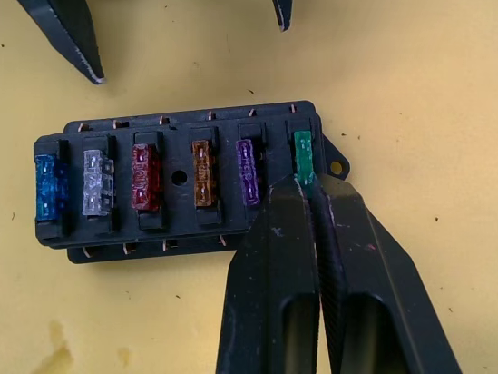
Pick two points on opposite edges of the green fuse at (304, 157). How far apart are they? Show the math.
True span ≈ 1.7 cm
Endpoints: (303, 130), (306, 185)
Apparent span = sqrt((306 - 303)^2 + (185 - 130)^2) = 55 px
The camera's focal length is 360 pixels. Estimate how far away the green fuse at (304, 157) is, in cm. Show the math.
Depth = focal length * true span / apparent span = 360 * 1.7 / 55 = 11.1 cm
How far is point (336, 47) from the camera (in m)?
0.140
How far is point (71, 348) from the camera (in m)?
0.126
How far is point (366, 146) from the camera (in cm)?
13.2
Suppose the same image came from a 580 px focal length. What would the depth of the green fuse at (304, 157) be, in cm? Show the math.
Depth = focal length * true span / apparent span = 580 * 1.7 / 55 = 17.9 cm
